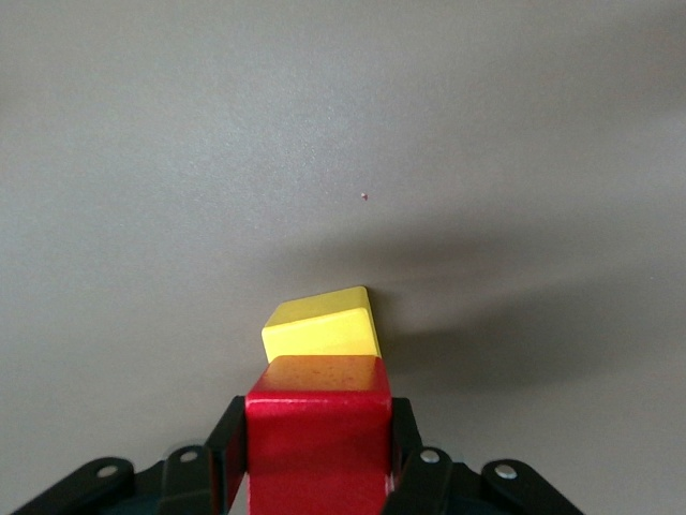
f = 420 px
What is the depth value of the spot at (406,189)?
Along the camera's viewing axis, the spot at (406,189) is 0.222 metres out.
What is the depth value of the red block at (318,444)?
Along the camera's viewing axis, the red block at (318,444) is 0.140 metres out.
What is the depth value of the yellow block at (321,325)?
Along the camera's viewing axis, the yellow block at (321,325) is 0.184 metres out.
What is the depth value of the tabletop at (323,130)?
Along the camera's viewing axis, the tabletop at (323,130) is 0.219 metres out.
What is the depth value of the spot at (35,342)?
Along the camera's viewing axis, the spot at (35,342) is 0.242 metres out.
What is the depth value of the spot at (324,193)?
Along the camera's viewing axis, the spot at (324,193) is 0.224 metres out.
